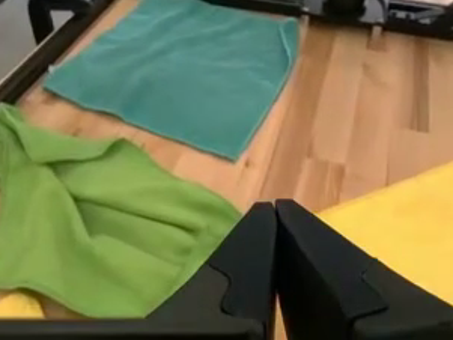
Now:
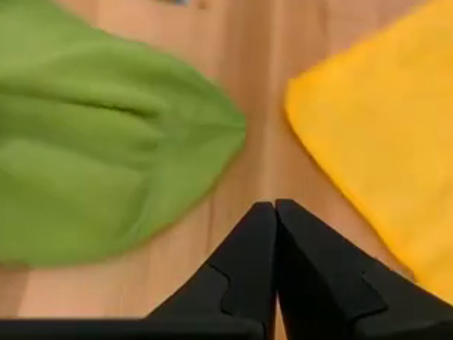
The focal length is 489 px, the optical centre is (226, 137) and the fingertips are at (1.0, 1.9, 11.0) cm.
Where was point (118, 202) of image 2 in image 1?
[158, 284]
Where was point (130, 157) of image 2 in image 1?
[172, 255]
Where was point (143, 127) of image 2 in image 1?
[186, 237]
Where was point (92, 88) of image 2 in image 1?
[158, 209]
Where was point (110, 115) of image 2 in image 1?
[166, 227]
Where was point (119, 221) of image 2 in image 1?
[155, 297]
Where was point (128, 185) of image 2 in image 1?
[167, 274]
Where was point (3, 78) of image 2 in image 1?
[103, 198]
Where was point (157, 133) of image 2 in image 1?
[193, 242]
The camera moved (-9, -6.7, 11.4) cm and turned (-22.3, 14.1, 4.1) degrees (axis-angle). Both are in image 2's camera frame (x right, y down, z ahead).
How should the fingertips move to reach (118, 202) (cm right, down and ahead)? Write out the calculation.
Same point in image 1: (158, 284)
Lens distortion: small
With the camera's turn undone = (158, 284) rotated by (22.3, -14.1, -4.1) degrees = (37, 101)
Disparity in y = 101 − 202 = -101 px
Pixels from centre = 101 − 137 = -36 px
Depth = (focal length × move down − pixels from centre × move ahead) ÷ disparity = (489 × (-6.7) − (-36) × 11.4) ÷ (-101) = (-3276.3 − (-410.4)) ÷ (-101) = -2865.9 ÷ (-101) = 28.4 cm
Right of the camera = (x − centre x) × depth ÷ focal length = (118 − 226) × 28.4 ÷ 489 = -6.3 cm
Down from the camera = (y − centre y) × depth ÷ focal length = (202 − 137) × 28.4 ÷ 489 = 3.8 cm
From the fingertips = (right, down, depth) − fingertips = (-6.3, 3.8, 28.4) − (1.0, 1.9, 11.0) = (-7.3, 1.9, 17.4) cm
Between the fingers? no
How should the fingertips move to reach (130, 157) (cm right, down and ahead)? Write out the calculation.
Same point in image 1: (172, 255)
Lens distortion: small
With the camera's turn undone = (172, 255) rotated by (22.3, -14.1, -4.1) degrees = (47, 71)
Disparity in y = 71 − 157 = -86 px
Pixels from centre = 71 − 137 = -66 px
Depth = (focal length × move down − pixels from centre × move ahead) ÷ disparity = (489 × (-6.7) − (-66) × 11.4) ÷ (-86) = (-3276.3 − (-752.4)) ÷ (-86) = -2523.9 ÷ (-86) = 29.3 cm
Right of the camera = (x − centre x) × depth ÷ focal length = (130 − 226) × 29.3 ÷ 489 = -5.8 cm
Down from the camera = (y − centre y) × depth ÷ focal length = (157 − 137) × 29.3 ÷ 489 = 1.2 cm
From the fingertips = (right, down, depth) − fingertips = (-5.8, 1.2, 29.3) − (1.0, 1.9, 11.0) = (-6.8, -0.7, 18.3) cm
Between the fingers? no
